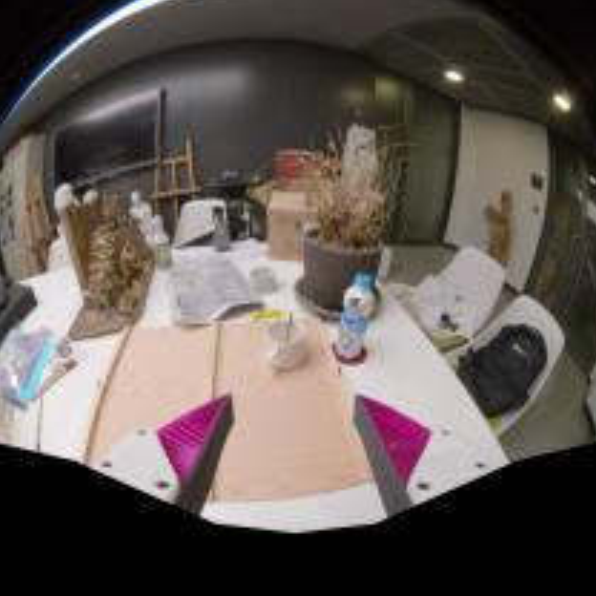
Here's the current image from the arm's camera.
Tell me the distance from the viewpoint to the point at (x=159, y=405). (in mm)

424 mm.

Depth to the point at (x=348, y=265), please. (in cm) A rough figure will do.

62 cm.

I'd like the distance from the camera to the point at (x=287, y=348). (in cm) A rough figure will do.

50 cm.

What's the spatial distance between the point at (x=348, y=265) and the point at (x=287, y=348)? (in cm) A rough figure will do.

26 cm.

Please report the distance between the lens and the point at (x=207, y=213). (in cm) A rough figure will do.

179 cm.

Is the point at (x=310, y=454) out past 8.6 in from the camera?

Yes.

